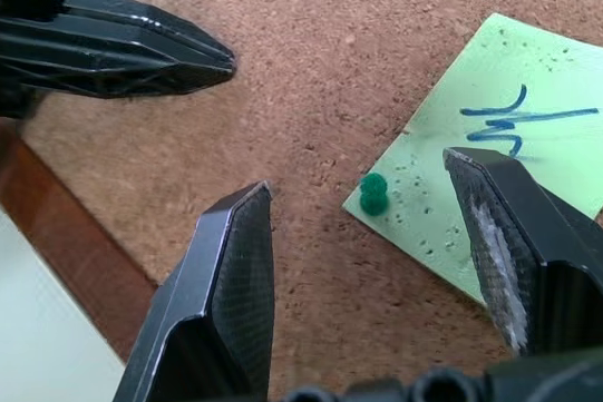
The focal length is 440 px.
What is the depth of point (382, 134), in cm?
13.4
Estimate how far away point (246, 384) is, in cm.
7.0
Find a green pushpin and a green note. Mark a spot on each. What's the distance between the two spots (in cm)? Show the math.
Green pushpin: at (373, 187), depth ≈ 12.2 cm
Green note: at (574, 109), depth ≈ 12.7 cm
Offset across the image ≈ 6.4 cm
Depth offset = 12.7 − 12.2 = 0.5 cm
Distance = √(offset across the image² + depth offset²) = √(6.4² + 0.5²) = 6.4 cm
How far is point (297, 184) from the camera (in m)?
0.130
